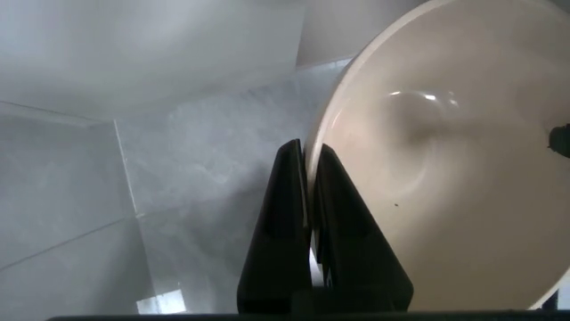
Find the distance between the spot at (230,127) and the camera. Give it in inches. Answer: That's 28.3in.
Is the spot at (40,284) nearer to the camera than the spot at (119,15), or the other way round? Answer: The spot at (119,15) is the nearer one.
What depth would a depth sensor at the camera report for the spot at (239,160), in inches? Answer: Maybe 28.5in.
distance from camera to the spot at (28,59), in inches? Answer: Close to 12.6in.
What distance separates the spot at (19,140) from the camera, in inches? Answer: The camera is 17.3in from the spot at (19,140).
Based on this photo, what's the distance between the spot at (230,127) and the spot at (77,277), in inches? Answer: It's about 16.7in.
depth from camera for the spot at (77,277)
Give it in inches. Answer: Looks like 19.8in.
Could you work out the distance between the spot at (28,59) and the spot at (40,284), in inches? Answer: Somewhere around 12.8in.
